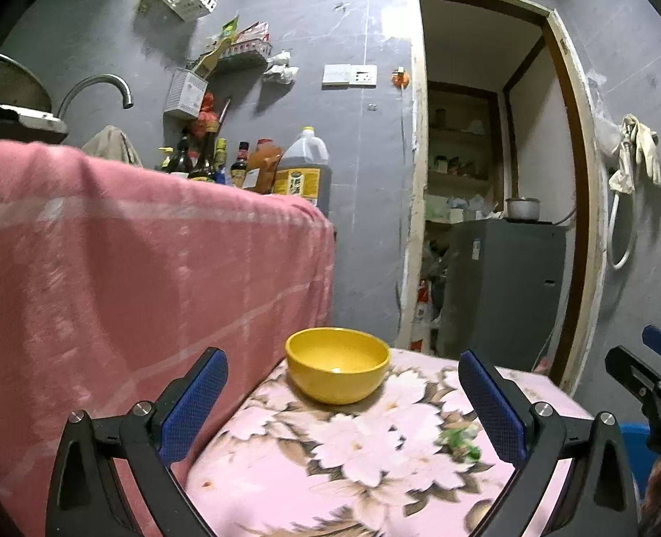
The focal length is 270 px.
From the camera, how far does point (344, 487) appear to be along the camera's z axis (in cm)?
17.6

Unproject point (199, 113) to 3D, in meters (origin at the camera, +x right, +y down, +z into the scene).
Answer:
(-0.446, -0.522, 0.742)

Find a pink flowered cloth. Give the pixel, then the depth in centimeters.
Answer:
(339,483), 18.0 centimeters

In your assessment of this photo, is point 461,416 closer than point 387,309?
Yes

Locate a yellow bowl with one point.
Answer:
[337, 365]

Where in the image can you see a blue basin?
(636, 444)

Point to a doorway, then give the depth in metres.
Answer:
(495, 194), 1.767 metres

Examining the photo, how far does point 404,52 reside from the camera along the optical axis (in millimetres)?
683

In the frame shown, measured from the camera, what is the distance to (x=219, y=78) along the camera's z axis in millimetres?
800

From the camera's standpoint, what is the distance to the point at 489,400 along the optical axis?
0.243 ft

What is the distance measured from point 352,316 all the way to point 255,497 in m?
0.651

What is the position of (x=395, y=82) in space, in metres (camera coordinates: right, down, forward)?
(0.197, -0.585, 0.699)

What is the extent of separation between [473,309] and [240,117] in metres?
1.224

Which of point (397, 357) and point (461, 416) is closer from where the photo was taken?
point (461, 416)

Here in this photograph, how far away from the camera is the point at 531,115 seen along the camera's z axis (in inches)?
48.27

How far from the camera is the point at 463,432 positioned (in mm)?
222

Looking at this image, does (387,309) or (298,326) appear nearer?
(298,326)

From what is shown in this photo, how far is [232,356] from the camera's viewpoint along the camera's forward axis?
10.22 inches

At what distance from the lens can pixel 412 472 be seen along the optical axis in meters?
0.196

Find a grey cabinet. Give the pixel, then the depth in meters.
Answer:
[499, 292], 1.035 meters

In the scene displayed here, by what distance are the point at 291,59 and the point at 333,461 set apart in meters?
1.070

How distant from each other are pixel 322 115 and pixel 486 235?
81.3 cm
